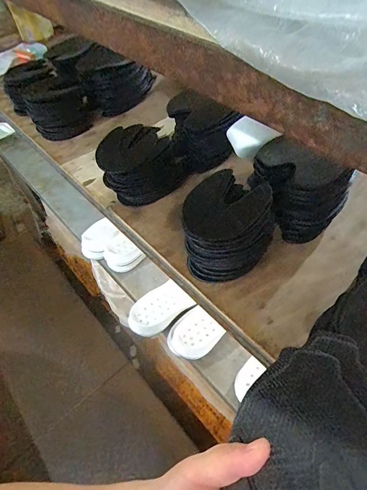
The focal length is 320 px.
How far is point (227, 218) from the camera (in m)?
0.358
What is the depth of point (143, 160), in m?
0.468
